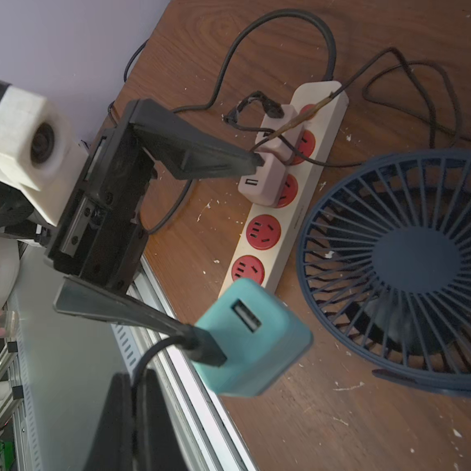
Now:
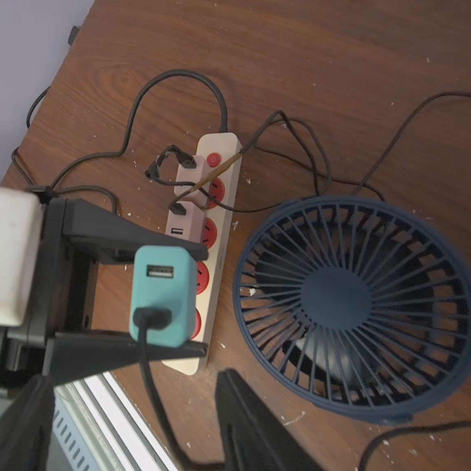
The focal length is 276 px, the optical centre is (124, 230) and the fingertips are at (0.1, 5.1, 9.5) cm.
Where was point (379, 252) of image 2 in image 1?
out of view
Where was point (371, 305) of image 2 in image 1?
[458, 271]
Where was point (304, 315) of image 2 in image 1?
[376, 278]
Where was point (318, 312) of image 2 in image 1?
[388, 271]
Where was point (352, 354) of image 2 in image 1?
[420, 319]
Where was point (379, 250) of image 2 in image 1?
out of view
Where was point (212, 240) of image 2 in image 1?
[290, 198]
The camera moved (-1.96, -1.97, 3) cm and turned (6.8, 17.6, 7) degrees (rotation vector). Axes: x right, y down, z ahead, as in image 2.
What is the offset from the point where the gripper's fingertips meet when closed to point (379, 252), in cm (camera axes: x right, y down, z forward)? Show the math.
In image 1: out of view, so can't triangulate
Estimated depth ≈ 16.5 cm
Right of the camera = (x - centre x) × depth / focal length = (379 - 124) × 16.5 / 276 = 15.2 cm
Down from the camera = (y - centre y) × depth / focal length = (252 - 230) × 16.5 / 276 = 1.3 cm
Offset = (right, down, depth) - fingertips = (15.2, 1.3, 16.5) - (0.1, 5.1, 9.5) = (15.1, -3.8, 7.0) cm
Between the fingers? no
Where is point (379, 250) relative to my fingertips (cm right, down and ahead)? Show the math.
In image 1: out of view, so can't triangulate
Estimated depth ≈ 16.0 cm
Right of the camera ≈ 14.8 cm
Down from the camera ≈ 1.0 cm
Offset = (right, down, depth) - fingertips = (14.8, 1.0, 16.0) - (0.1, 5.1, 9.5) = (14.7, -4.1, 6.5) cm
Between the fingers? no
